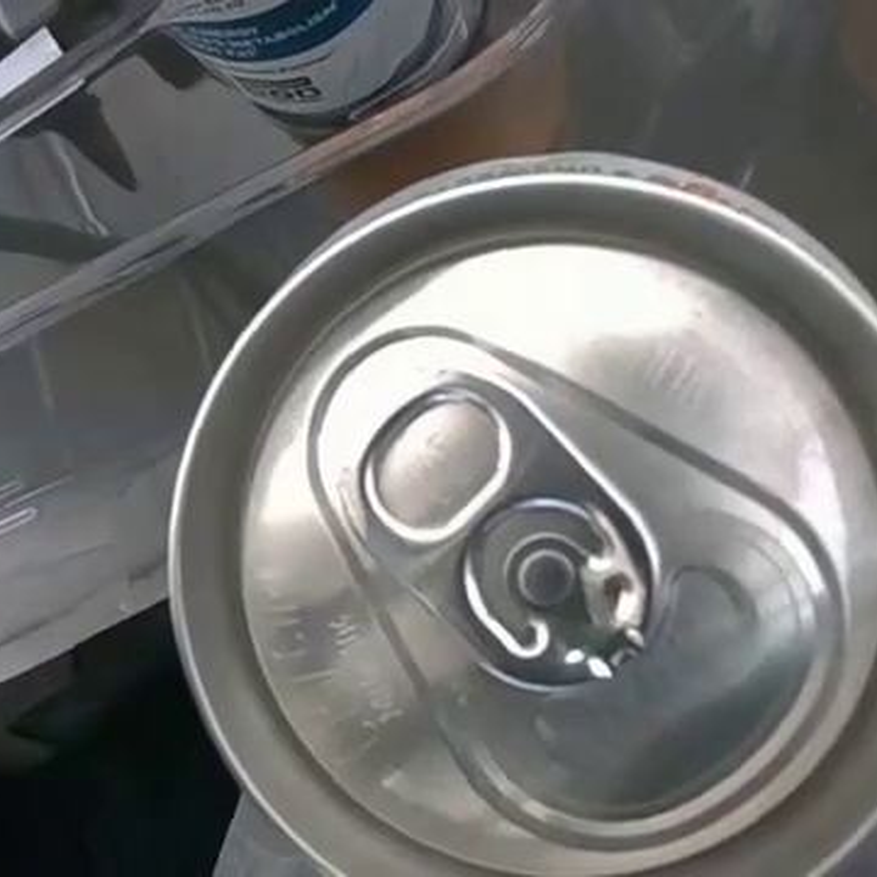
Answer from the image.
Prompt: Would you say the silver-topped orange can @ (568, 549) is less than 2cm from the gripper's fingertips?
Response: no

